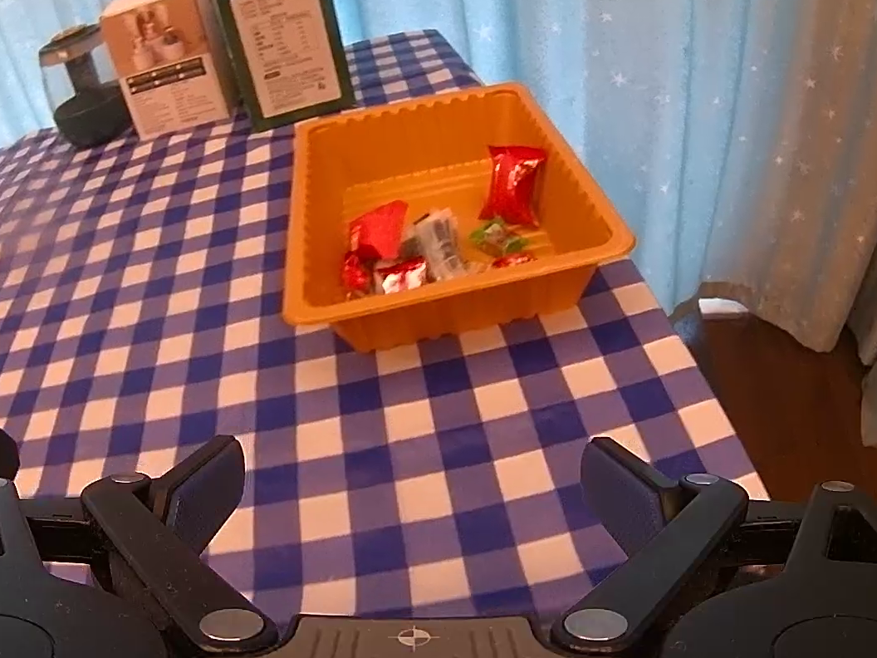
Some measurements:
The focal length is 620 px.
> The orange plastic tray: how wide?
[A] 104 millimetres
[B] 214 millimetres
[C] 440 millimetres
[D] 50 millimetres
B
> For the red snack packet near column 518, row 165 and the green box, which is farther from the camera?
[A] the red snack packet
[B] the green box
B
